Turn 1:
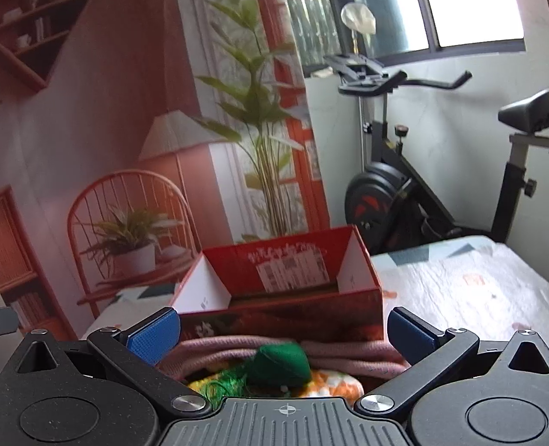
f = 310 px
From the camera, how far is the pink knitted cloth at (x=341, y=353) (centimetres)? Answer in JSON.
{"estimate_cm": 37.8}
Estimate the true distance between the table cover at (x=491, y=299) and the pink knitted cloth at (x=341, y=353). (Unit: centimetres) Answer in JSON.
{"estimate_cm": 31.1}
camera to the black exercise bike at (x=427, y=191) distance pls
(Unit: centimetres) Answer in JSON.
{"estimate_cm": 106.1}
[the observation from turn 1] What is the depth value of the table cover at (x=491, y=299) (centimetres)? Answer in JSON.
{"estimate_cm": 46.0}
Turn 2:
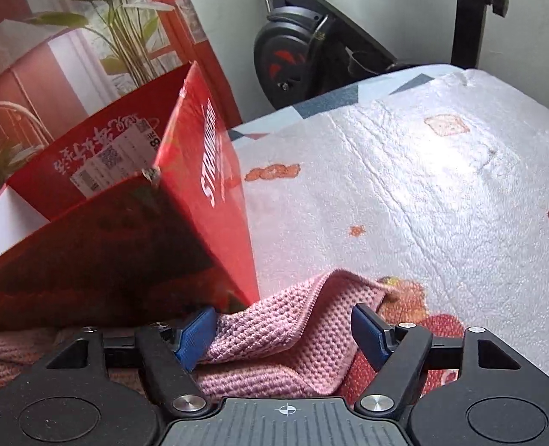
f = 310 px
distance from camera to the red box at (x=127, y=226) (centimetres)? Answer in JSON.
{"estimate_cm": 12.8}
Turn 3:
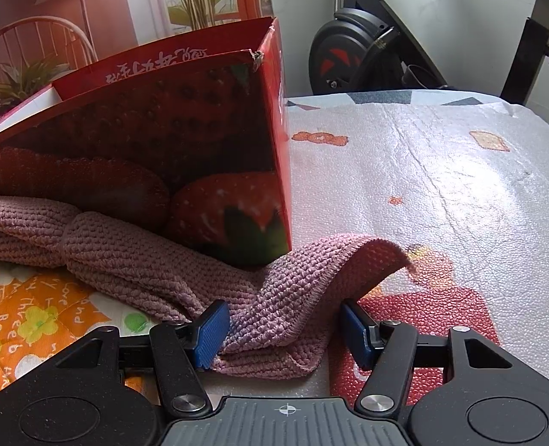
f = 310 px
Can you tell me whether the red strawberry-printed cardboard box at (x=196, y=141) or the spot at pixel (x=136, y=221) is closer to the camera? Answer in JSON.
{"estimate": "red strawberry-printed cardboard box at (x=196, y=141)"}
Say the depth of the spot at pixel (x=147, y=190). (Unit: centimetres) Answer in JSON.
{"estimate_cm": 16.4}
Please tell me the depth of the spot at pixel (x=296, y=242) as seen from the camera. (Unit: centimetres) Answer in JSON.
{"estimate_cm": 21.5}
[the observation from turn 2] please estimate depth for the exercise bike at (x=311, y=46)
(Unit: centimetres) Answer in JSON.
{"estimate_cm": 82.2}
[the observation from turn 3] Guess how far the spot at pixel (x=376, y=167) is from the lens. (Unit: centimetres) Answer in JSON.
{"estimate_cm": 27.0}
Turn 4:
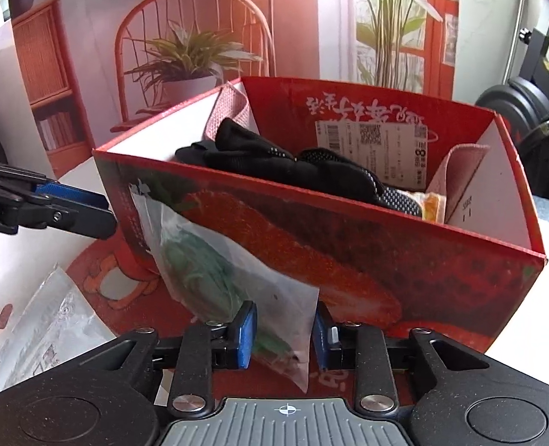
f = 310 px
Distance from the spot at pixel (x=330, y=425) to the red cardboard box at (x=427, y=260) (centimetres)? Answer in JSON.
{"estimate_cm": 10.3}
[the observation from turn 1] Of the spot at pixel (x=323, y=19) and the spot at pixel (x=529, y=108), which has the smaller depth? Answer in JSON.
{"estimate": "spot at pixel (x=529, y=108)"}
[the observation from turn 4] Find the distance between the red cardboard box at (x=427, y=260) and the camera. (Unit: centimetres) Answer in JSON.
{"estimate_cm": 13.2}
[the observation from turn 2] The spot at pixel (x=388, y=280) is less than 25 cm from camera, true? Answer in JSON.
{"estimate": true}
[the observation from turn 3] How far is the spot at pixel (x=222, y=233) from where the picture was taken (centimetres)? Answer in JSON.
{"estimate_cm": 18.4}
